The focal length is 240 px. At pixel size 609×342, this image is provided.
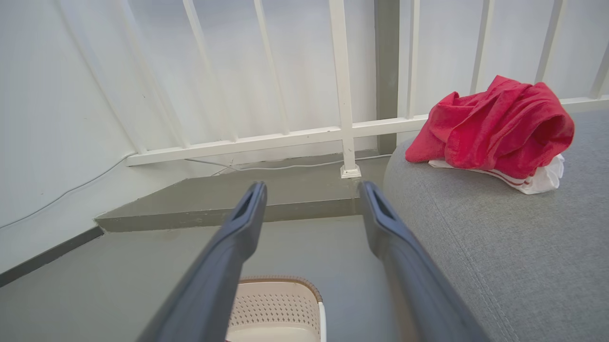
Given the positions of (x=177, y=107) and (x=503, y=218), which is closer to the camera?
(x=503, y=218)

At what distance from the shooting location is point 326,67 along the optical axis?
0.918 meters

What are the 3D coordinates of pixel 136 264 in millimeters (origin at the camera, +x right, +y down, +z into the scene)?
(-561, 316, 764)

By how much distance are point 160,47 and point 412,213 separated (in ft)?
3.521

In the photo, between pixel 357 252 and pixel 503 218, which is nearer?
pixel 503 218

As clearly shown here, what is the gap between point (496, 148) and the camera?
0.256m

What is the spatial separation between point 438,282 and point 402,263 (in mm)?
10

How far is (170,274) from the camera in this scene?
0.708 metres

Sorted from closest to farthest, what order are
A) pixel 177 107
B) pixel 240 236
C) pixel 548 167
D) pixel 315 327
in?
1. pixel 240 236
2. pixel 548 167
3. pixel 315 327
4. pixel 177 107

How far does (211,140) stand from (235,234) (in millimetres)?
1121

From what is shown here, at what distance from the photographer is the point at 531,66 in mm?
839

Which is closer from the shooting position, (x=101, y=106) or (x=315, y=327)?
(x=315, y=327)

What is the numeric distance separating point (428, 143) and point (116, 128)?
1024 mm

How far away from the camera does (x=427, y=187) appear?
358mm

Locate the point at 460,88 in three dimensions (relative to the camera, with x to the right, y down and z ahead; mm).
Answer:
(608, -320, 890)

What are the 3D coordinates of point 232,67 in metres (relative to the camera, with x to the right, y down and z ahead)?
(-0.292, -0.423, 0.948)

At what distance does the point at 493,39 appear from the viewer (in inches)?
31.87

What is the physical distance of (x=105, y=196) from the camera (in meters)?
0.902

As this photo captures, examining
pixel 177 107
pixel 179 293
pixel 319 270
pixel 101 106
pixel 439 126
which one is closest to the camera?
pixel 179 293

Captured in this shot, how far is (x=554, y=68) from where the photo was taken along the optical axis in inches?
24.95

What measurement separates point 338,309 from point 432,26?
942mm

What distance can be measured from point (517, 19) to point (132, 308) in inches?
60.44

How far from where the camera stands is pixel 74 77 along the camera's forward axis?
73.1 cm
